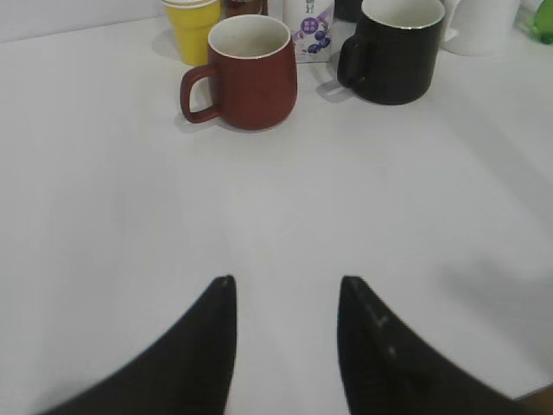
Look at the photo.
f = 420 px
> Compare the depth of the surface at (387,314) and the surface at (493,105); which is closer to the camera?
The surface at (387,314).
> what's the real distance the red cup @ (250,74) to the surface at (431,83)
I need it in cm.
21.4 cm.
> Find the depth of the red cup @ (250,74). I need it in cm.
38.6 cm.
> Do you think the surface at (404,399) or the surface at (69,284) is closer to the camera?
The surface at (404,399).
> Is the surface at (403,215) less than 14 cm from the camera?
No.
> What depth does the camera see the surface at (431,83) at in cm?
47.3 cm.
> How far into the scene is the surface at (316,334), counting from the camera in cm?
28.9 cm.
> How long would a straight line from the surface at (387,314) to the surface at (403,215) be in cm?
27.1 cm.
